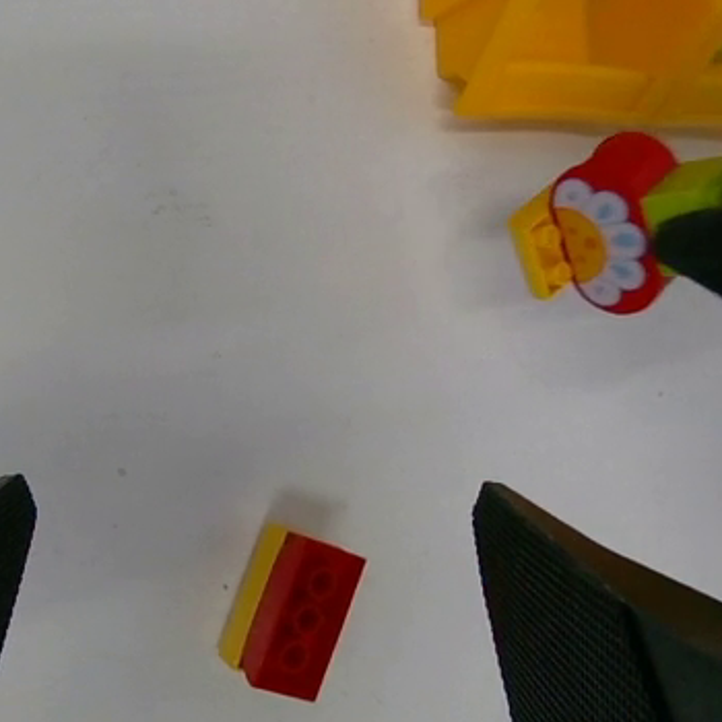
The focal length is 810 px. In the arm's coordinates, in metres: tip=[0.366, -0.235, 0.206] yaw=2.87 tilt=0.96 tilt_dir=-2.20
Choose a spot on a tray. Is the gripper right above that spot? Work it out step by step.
Tray: at (615, 42)
Going straight down, the gripper lands at: (55, 437)
Gap right in the image ≈ 0.276 m
Gap up in the image ≈ 0.202 m
Image right, in the arm's axes = (cos(yaw), sin(yaw)) = (cos(2.87), sin(2.87)) = (-0.963, 0.268)
Image up, in the arm's axes = (-sin(yaw), cos(yaw)) = (-0.268, -0.963)
Move = gap right × image right + gap up × image up = 0.276 × (-0.963, 0.268) + 0.202 × (-0.268, -0.963) = (-0.320, -0.121) m
Target = tip + move = (0.366, -0.235) + (-0.320, -0.121) = (0.046, -0.356) m
Length of the move = √((-0.320)² + (-0.121)²) = 0.342 m
Lined up (within 0.02 m)? 0.342 ≥ 0.02, so no
